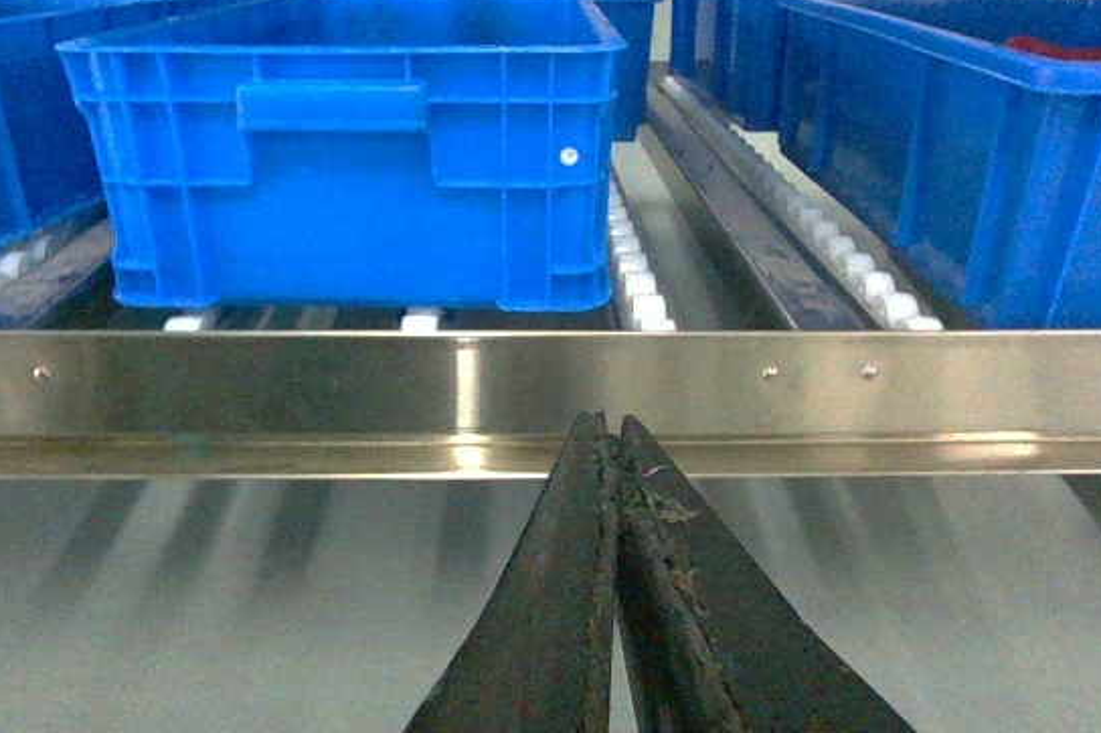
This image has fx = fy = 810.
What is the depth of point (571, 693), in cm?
6.0
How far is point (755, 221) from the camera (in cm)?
61.8
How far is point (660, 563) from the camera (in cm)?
7.5
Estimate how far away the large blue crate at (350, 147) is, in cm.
47.0
